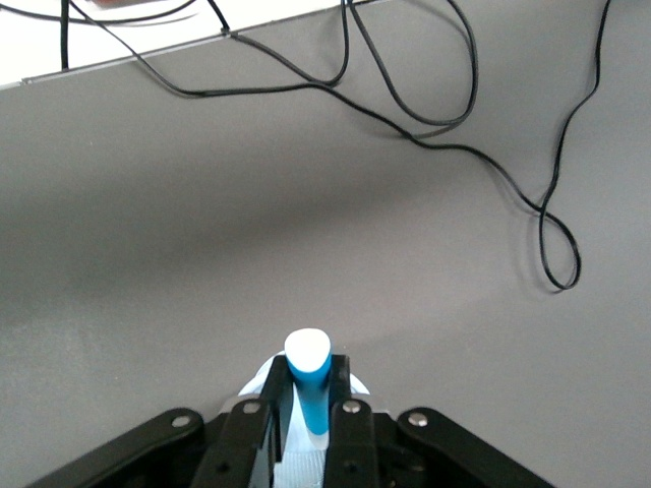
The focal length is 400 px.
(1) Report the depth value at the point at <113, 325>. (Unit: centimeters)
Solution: 30.1cm
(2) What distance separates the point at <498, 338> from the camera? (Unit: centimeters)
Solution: 33.5cm
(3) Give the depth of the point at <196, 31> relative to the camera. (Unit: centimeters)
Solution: 34.8cm
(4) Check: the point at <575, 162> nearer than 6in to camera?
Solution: no
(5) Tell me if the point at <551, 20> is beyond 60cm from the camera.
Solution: no
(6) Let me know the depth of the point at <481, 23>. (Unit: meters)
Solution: 0.385m
